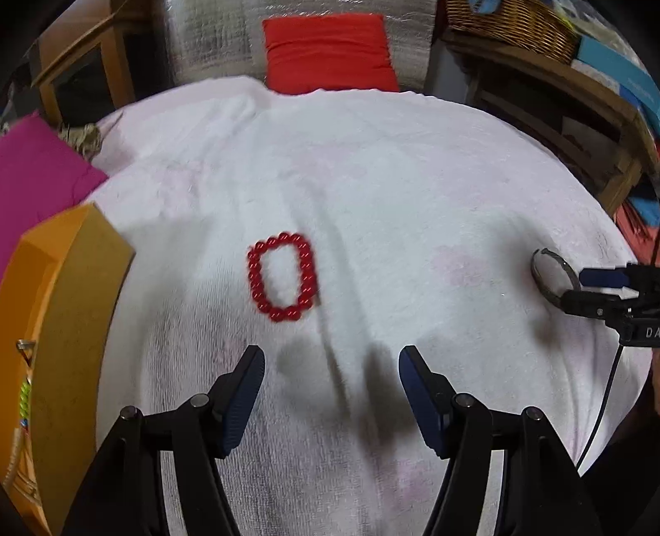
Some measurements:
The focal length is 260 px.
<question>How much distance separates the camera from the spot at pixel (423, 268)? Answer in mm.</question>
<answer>That's 167 millimetres.</answer>
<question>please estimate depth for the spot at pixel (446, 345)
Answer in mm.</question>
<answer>Maybe 134 millimetres.</answer>
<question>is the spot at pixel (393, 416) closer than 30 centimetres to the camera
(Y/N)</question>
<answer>Y</answer>
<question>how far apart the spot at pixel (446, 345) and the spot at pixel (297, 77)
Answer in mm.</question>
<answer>It's about 757 millimetres.</answer>
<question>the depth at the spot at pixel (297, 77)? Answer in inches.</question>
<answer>Approximately 22.9 inches.</answer>
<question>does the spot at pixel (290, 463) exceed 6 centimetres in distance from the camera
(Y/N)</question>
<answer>Y</answer>
